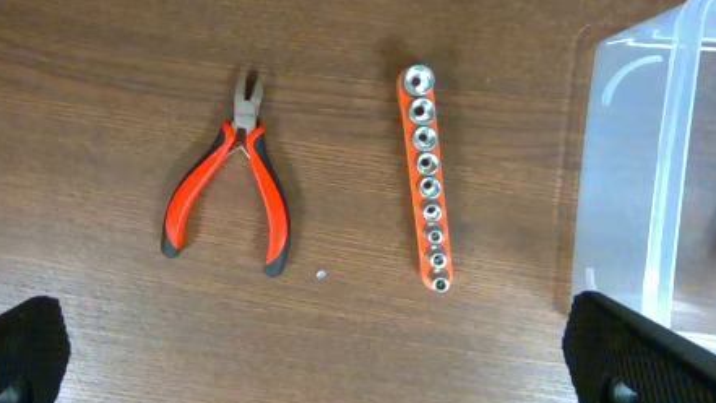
Q: Check whether the orange socket rail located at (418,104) sits less than 0.5 meters away from the jaw tips. Return a boolean.
A: True
